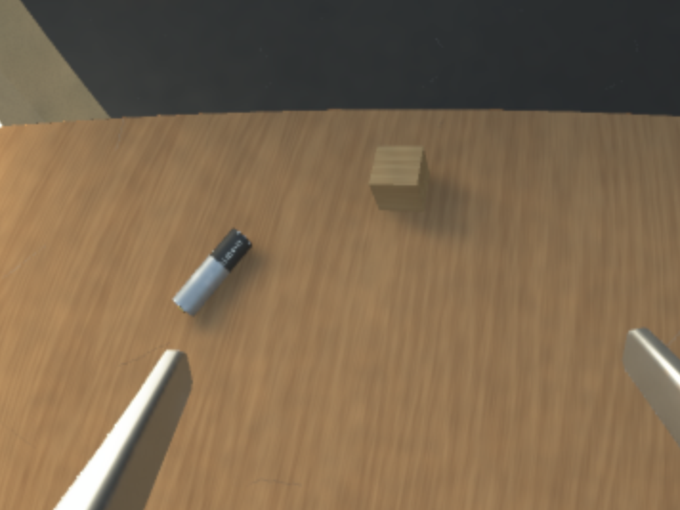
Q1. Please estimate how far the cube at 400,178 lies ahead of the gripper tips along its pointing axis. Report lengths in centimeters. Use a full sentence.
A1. The axial distance from the jaws to the cube at 400,178 is 16.3 cm.

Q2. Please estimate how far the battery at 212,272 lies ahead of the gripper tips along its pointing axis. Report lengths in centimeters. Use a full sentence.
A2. The axial distance from the jaws to the battery at 212,272 is 16.0 cm.

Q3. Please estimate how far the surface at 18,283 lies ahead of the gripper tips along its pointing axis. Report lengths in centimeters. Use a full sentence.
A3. The axial distance from the jaws to the surface at 18,283 is 20.2 cm.

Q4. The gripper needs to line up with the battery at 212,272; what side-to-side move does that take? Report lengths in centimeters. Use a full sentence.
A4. The arm's lateral step to align the jaws with the battery at 212,272 is 8.5 cm to the left.

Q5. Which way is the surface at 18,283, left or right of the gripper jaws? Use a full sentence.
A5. To line up with the surface at 18,283, the gripper must shift left.

